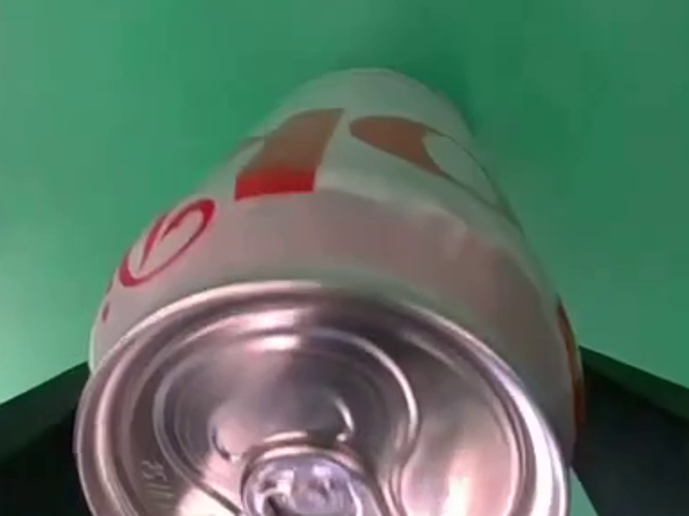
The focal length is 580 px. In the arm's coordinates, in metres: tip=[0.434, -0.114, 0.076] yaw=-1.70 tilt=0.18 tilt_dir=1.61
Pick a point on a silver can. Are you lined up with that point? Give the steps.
Silver can: pixel (330, 385)
Going straight down, the gripper lands at: (352, 365)
Gap right in the picture ≈ 0.001 m
Gap up in the picture ≈ 0.019 m (measured in the arm's xy plane; from this camera angle, the point appears below the landing spot)
Picture right, in the arm's axes = (cos(yaw), sin(yaw)) = (cos(-1.70), sin(-1.70)) = (-0.129, -0.992)
Picture up, in the arm's axes = (-sin(yaw), cos(yaw)) = (0.992, -0.129)
Move = gap right × picture right + gap up × picture up = 0.001 × (-0.129, -0.992) + 0.019 × (0.992, -0.129) = (0.019, -0.003) m
New position = tip + move = (0.434, -0.114) + (0.019, -0.003) = (0.453, -0.117) m
Distance to move = √(0.019² + (-0.003)²) = 0.019 m
Lined up (within 0.02 m)? 0.019 < 0.02, so yes
